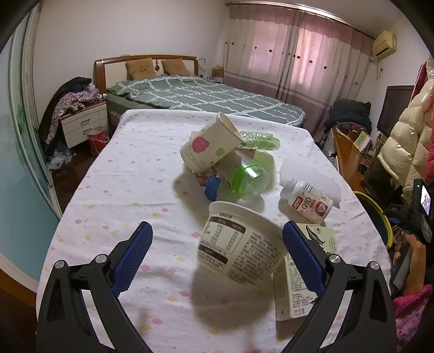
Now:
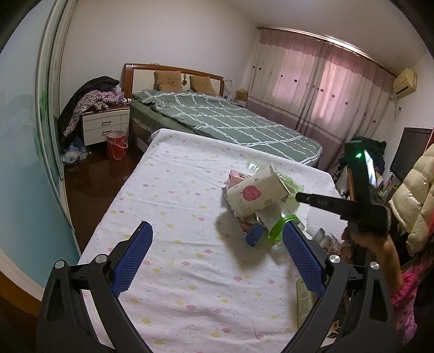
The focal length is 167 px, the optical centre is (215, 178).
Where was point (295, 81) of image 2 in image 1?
[270, 51]
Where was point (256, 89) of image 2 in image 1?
[231, 64]
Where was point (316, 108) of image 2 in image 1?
[295, 75]
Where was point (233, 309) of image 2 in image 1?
[190, 268]
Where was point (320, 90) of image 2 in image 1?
[296, 57]
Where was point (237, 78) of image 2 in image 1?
[210, 55]
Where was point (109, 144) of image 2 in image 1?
[91, 141]
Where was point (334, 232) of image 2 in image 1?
[314, 184]
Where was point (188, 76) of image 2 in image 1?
[160, 61]
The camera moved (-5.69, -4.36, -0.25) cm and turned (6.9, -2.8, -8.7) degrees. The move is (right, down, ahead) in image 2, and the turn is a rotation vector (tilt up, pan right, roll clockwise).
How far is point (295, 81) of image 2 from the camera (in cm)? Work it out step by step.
Same point in image 1: (270, 51)
Lens distortion: too large to triangulate
Estimated depth ~ 258.2 cm
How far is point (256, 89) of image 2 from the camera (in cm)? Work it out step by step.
Same point in image 1: (231, 64)
Lens distortion: too large to triangulate
Estimated depth ~ 316.5 cm
